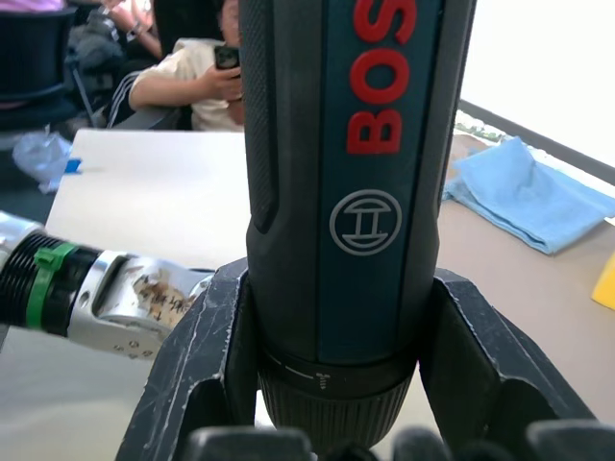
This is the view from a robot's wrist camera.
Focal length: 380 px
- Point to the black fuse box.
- Not in view
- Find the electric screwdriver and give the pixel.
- <346, 192>
